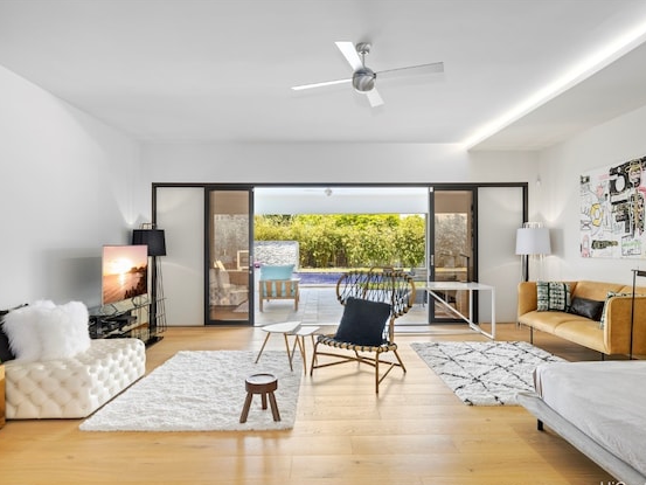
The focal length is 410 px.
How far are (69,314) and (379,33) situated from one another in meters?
3.31

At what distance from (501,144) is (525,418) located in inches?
166

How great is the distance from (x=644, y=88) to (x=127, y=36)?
452 cm

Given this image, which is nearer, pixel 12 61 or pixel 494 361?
pixel 12 61

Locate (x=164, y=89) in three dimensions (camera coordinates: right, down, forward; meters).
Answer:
(-1.60, -1.54, 4.09)

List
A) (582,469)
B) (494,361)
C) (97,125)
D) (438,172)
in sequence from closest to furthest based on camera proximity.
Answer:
(582,469)
(494,361)
(97,125)
(438,172)

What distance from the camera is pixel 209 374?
3913 mm

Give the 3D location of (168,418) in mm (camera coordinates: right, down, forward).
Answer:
(-1115, 1276, 2925)

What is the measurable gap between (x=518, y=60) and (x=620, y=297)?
2.27 m

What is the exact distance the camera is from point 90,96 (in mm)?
4299

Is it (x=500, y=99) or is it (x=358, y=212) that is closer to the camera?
(x=500, y=99)

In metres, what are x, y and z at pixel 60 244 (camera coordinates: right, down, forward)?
(-2.80, 0.03, 4.31)

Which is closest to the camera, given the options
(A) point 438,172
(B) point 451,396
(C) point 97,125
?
(B) point 451,396

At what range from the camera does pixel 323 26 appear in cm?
290

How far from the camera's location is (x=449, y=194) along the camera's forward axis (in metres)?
6.47

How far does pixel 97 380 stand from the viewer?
10.3 feet

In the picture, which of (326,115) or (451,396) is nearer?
(451,396)

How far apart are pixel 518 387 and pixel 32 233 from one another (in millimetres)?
4696

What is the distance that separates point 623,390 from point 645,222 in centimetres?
285

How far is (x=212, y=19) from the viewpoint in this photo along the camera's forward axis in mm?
2821

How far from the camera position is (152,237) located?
565 centimetres

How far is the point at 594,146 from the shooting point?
5133mm

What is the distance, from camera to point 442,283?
600cm
